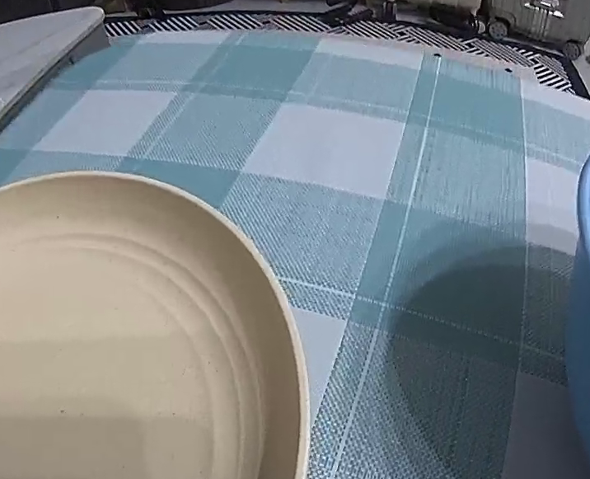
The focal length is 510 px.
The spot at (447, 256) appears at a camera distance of 22.5 centimetres.
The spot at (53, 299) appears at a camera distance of 16.3 centimetres.
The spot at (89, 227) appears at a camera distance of 17.6 centimetres.
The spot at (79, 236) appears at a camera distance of 17.6 centimetres.
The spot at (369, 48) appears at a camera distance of 36.3 centimetres.
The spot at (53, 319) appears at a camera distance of 15.9 centimetres.
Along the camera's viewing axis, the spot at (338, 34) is 135.3 centimetres out.
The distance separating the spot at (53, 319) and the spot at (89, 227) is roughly 3.7 centimetres.
